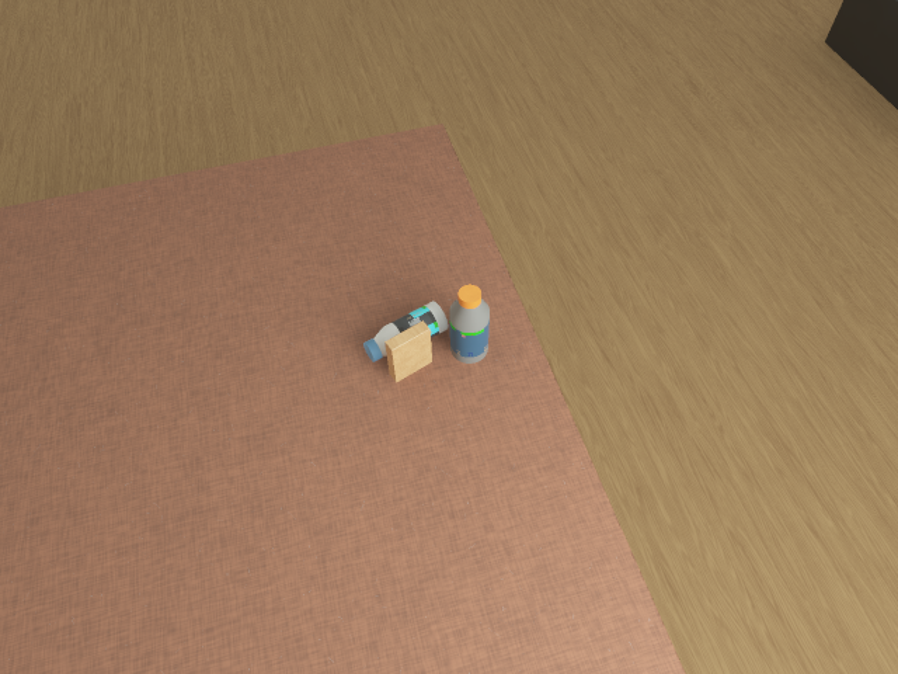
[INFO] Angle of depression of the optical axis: 54 degrees
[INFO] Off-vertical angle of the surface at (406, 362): 0 degrees
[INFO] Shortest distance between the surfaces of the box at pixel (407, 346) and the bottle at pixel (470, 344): 0.03 m
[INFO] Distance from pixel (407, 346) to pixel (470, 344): 0.09 m
